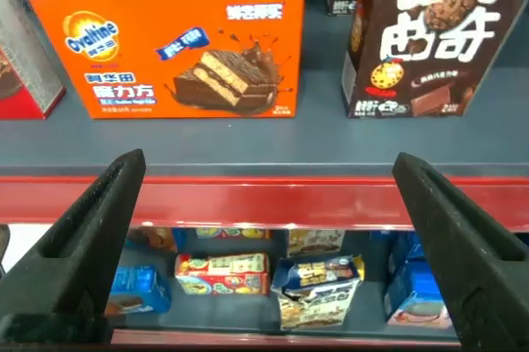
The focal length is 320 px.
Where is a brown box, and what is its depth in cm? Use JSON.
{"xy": [425, 43], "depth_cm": 21.2}
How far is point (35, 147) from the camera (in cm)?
25.2
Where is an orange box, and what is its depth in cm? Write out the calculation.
Position in the image: (167, 59)
Edges: (61, 59), (299, 59)
Apparent size = 299 - 61 = 238 px
Actual size ≈ 16.7 cm
Depth = focal length × actual size / apparent size = 320 × 16.7 / 238 = 22.5 cm
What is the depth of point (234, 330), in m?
0.509
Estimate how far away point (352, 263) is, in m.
0.436
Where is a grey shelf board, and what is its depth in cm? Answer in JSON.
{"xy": [497, 142], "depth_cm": 23.7}
